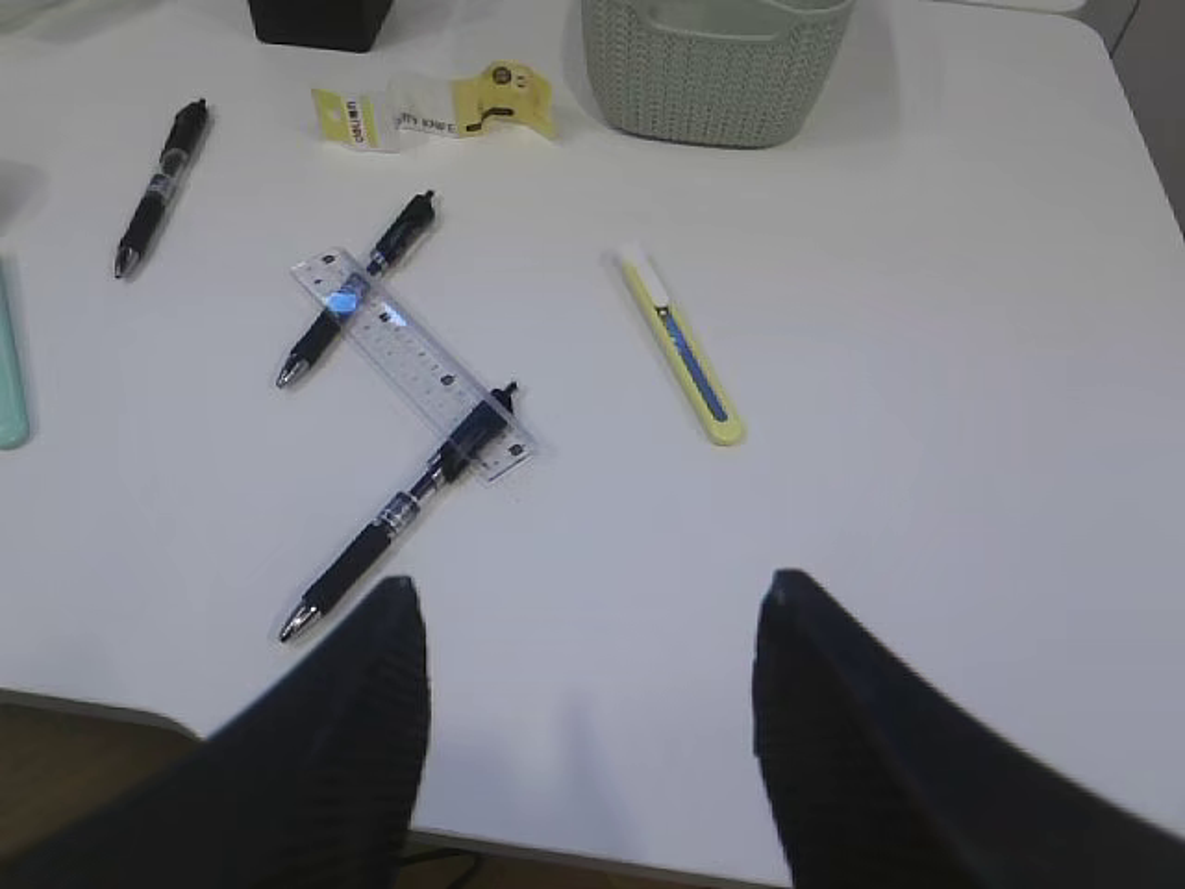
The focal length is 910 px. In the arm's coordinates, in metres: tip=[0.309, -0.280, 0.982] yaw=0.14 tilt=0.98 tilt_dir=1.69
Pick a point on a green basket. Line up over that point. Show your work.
Green basket: at (706, 73)
Where the gripper would land: (552, 825)
Offset right in the image ≈ 0.080 m
Offset up in the image ≈ 0.367 m
Image right, in the arm's axes = (cos(yaw), sin(yaw)) = (cos(0.14), sin(0.14)) = (0.990, 0.140)
Image up, in the arm's axes = (-sin(yaw), cos(yaw)) = (-0.140, 0.990)
Move = offset right * image right + offset up * image up = 0.080 * (0.990, 0.140) + 0.367 * (-0.140, 0.990) = (0.028, 0.375) m
Target = tip + move = (0.309, -0.280) + (0.028, 0.375) = (0.337, 0.095) m
Distance to move = sqrt(0.028^2 + 0.375^2) = 0.376 m
Lined up already (within 0.02 m)? 0.376 >= 0.02, so no
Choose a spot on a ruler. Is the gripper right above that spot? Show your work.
Ruler: at (417, 365)
Where the gripper would land: (552, 825)
Offset right in the image ≈ -0.062 m
Offset up in the image ≈ 0.192 m
Image right, in the arm's axes = (cos(yaw), sin(yaw)) = (cos(0.14), sin(0.14)) = (0.990, 0.140)
Image up, in the arm's axes = (-sin(yaw), cos(yaw)) = (-0.140, 0.990)
Move = offset right * image right + offset up * image up = -0.062 * (0.990, 0.140) + 0.192 * (-0.140, 0.990) = (-0.088, 0.181) m
Target = tip + move = (0.309, -0.280) + (-0.088, 0.181) = (0.221, -0.099) m
Distance to move = sqrt((-0.088)^2 + 0.181^2) = 0.201 m
Lined up (within 0.02 m)? 0.201 >= 0.02, so no
